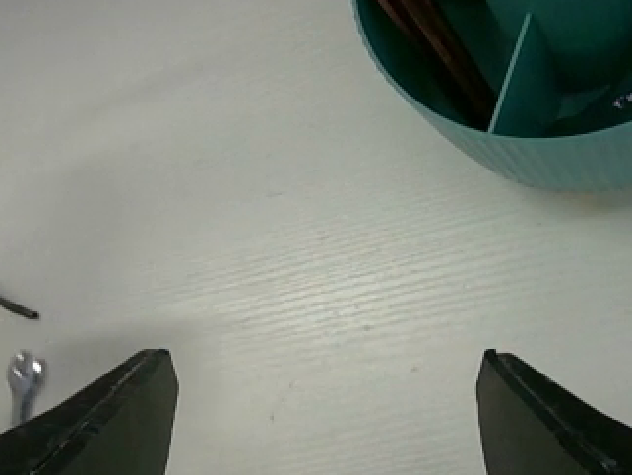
For this photo, is the spot at x=382, y=267 or the spot at x=245, y=81 closer to the camera? Answer: The spot at x=382, y=267
How far is the cup near x=585, y=144 from where the picture was taken? Write "N/A" for anything that's not in the picture. Answer: Approx. 240 mm
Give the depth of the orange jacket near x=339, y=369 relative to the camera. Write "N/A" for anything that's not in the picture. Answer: N/A
Give the depth of the spot at x=455, y=389 relative to the camera. Answer: Approx. 330 mm
